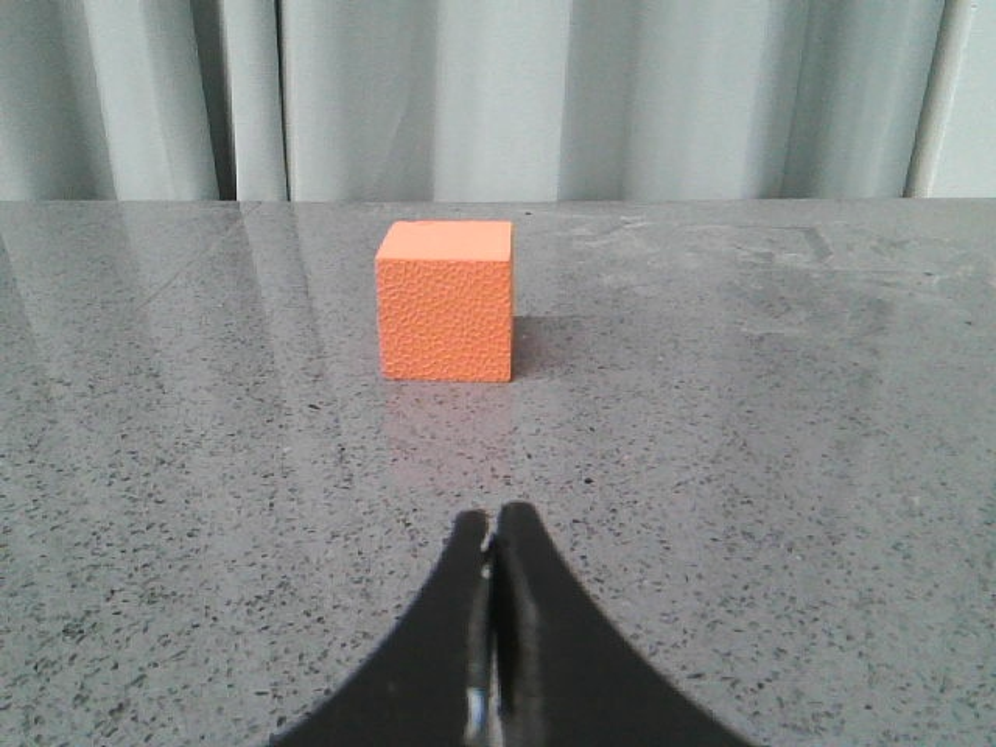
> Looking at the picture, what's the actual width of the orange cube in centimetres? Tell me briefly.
I'd put it at 5.9 cm.
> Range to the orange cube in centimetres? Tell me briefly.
It's 33.1 cm away.
